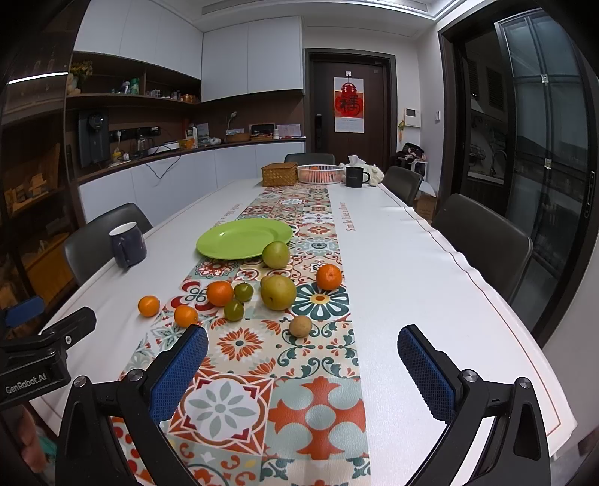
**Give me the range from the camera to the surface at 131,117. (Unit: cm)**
121.1cm

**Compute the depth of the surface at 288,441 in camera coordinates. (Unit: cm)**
15.7cm

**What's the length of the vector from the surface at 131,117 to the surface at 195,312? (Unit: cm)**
195.8cm

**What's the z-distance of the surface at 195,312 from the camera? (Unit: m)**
0.284m

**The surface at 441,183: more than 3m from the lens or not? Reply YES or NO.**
NO

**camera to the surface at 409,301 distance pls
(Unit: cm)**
32.7cm

